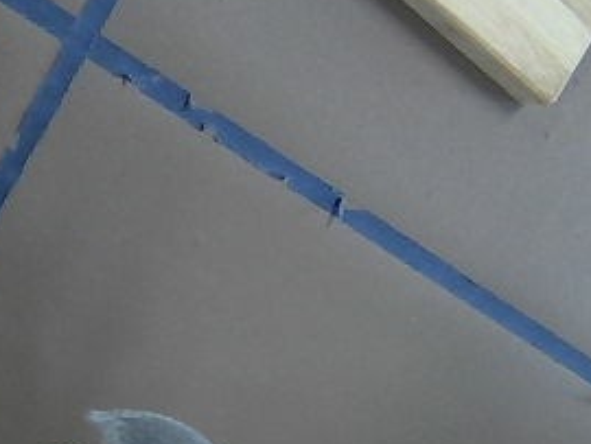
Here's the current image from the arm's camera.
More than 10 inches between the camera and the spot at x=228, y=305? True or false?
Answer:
True.
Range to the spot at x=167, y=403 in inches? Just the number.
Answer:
15.7
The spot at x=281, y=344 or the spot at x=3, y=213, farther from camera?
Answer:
spot at x=281, y=344
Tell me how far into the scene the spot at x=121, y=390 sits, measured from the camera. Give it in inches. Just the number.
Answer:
15.3
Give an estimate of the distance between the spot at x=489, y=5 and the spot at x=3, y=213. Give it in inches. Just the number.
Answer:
8.2
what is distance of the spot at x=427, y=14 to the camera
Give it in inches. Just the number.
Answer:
16.5
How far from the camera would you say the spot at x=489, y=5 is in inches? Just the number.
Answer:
16.7
